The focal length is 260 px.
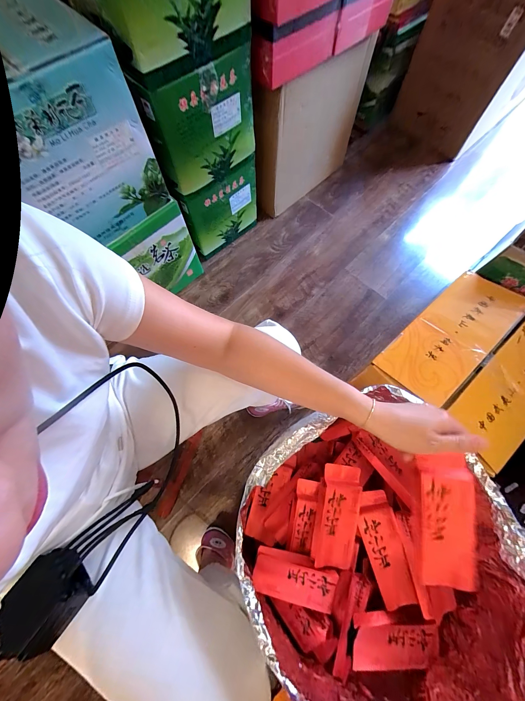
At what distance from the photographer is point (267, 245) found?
1.047 metres

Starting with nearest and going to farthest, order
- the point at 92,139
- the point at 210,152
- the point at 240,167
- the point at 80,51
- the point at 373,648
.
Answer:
1. the point at 373,648
2. the point at 80,51
3. the point at 92,139
4. the point at 210,152
5. the point at 240,167

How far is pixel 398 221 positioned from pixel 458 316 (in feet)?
2.452

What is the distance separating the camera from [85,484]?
0.363m

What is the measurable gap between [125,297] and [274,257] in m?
0.853

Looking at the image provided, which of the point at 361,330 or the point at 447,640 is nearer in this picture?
the point at 447,640

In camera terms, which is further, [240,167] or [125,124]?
[240,167]

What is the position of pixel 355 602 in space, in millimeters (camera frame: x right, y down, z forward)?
(127, 346, 359)

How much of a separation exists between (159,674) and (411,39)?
6.894 ft

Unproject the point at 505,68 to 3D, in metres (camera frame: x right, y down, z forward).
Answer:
(0.993, -1.154, 1.070)

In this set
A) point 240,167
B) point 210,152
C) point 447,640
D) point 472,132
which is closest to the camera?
point 447,640

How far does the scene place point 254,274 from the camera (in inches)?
39.60

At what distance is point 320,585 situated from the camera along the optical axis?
1.180ft

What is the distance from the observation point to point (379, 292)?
980 millimetres

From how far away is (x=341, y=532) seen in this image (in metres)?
0.368

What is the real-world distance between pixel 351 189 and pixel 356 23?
0.474 m

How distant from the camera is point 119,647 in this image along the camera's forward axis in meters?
0.322

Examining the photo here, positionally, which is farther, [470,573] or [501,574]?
[501,574]

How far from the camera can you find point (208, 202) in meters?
0.856

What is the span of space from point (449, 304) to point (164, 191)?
78.4cm

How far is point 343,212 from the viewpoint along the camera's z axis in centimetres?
113.6

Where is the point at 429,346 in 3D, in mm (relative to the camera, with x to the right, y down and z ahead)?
(365, -9, 570)

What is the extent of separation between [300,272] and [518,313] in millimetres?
637
